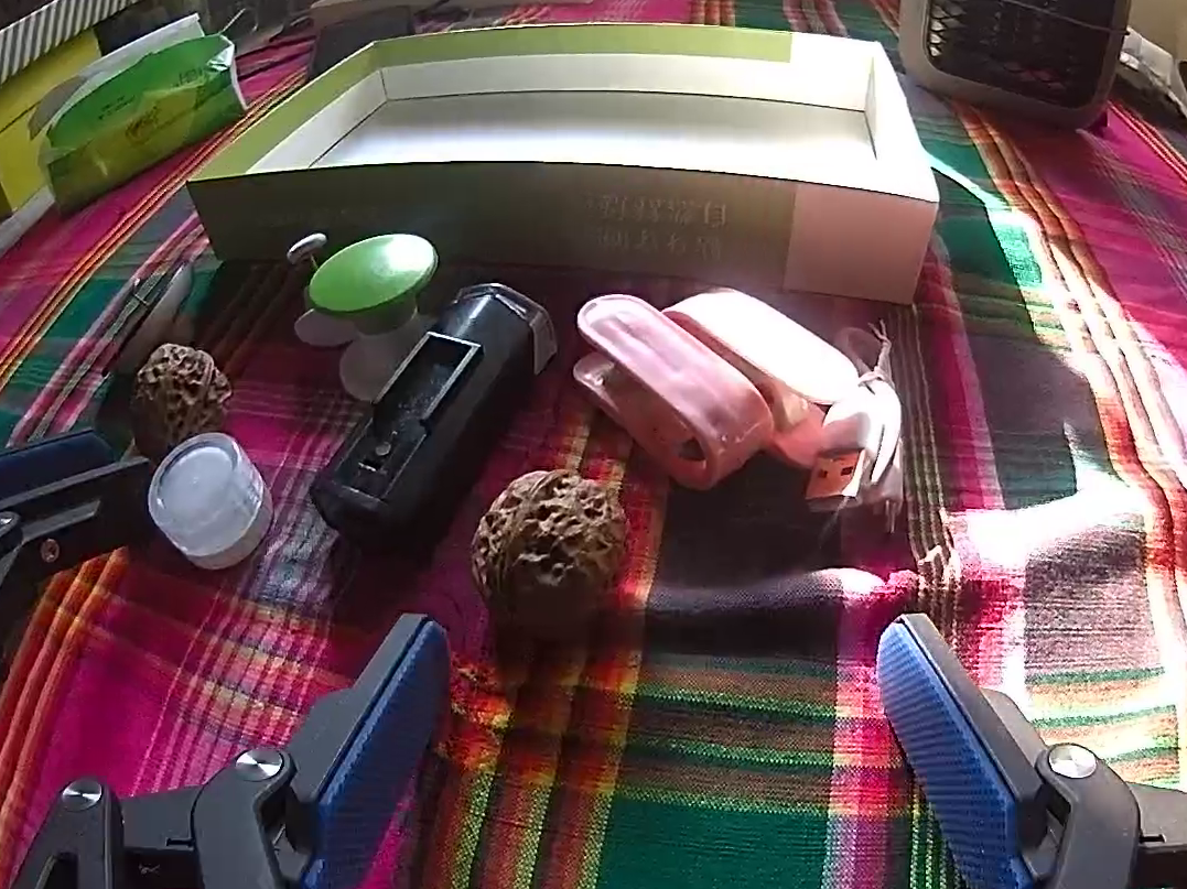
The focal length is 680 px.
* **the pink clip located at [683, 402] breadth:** 0.025m
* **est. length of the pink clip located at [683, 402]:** 0.049m
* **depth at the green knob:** 0.146m
